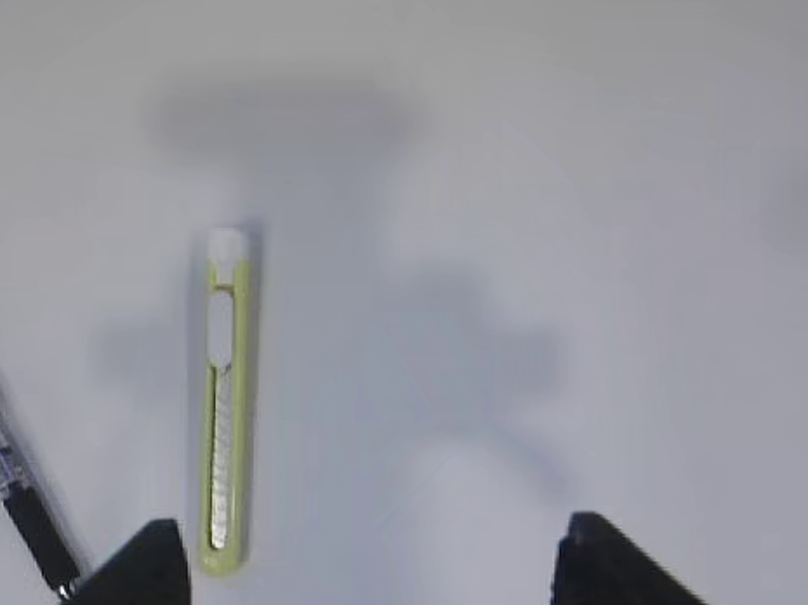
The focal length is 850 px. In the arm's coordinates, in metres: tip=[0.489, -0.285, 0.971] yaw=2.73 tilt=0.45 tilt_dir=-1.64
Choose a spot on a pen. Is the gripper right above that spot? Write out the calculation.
Pen: pixel (7, 472)
Spot straight below the gripper: (440, 433)
Gap right in the image ≈ -0.155 m
Gap up in the image ≈ -0.014 m
Image right, in the arm's axes = (cos(yaw), sin(yaw)) = (cos(2.73), sin(2.73)) = (-0.916, 0.400)
Image up, in the arm's axes = (-sin(yaw), cos(yaw)) = (-0.400, -0.916)
Move = gap right * image right + gap up * image up = -0.155 * (-0.916, 0.400) + (-0.014) * (-0.400, -0.916) = (0.148, -0.049) m
New position = tip + move = (0.489, -0.285) + (0.148, -0.049) = (0.637, -0.334) m
Length of the move = sqrt(0.148^2 + (-0.049)^2) = 0.156 m
Lined up (within 0.02 m)? 0.156 >= 0.02, so no
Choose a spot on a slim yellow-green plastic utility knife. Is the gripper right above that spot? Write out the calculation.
Slim yellow-green plastic utility knife: pixel (226, 425)
Spot straight below the gripper: (440, 433)
Gap right in the image ≈ -0.076 m
Gap up in the image ≈ 0.003 m
Image right, in the arm's axes = (cos(yaw), sin(yaw)) = (cos(2.73), sin(2.73)) = (-0.916, 0.400)
Image up, in the arm's axes = (-sin(yaw), cos(yaw)) = (-0.400, -0.916)
Move = gap right * image right + gap up * image up = -0.076 * (-0.916, 0.400) + 0.003 * (-0.400, -0.916) = (0.068, -0.033) m
New position = tip + move = (0.489, -0.285) + (0.068, -0.033) = (0.557, -0.318) m
Length of the move = sqrt(0.068^2 + (-0.033)^2) = 0.076 m
Lined up (within 0.02 m)? 0.076 >= 0.02, so no
